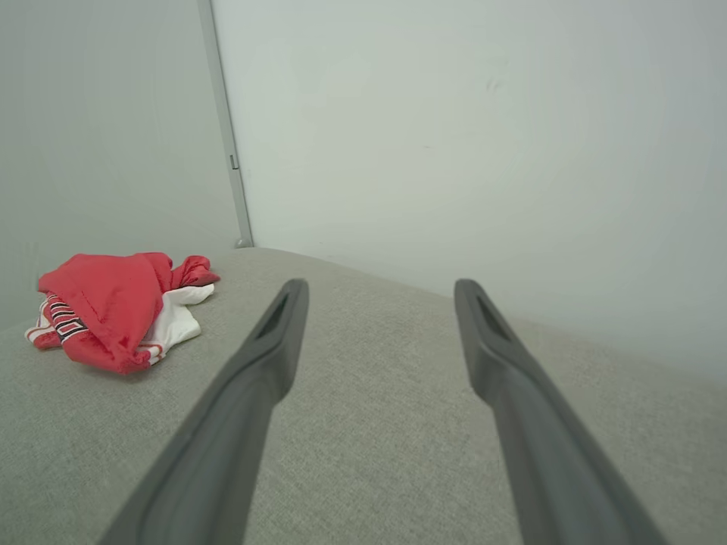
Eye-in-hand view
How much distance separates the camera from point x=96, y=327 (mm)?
339 millimetres
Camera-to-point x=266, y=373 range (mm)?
80 millimetres
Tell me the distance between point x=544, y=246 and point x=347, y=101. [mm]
432 millimetres
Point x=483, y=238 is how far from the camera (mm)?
594 millimetres
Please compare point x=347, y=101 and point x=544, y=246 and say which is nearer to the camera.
point x=544, y=246
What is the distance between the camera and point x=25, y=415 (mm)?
299 millimetres
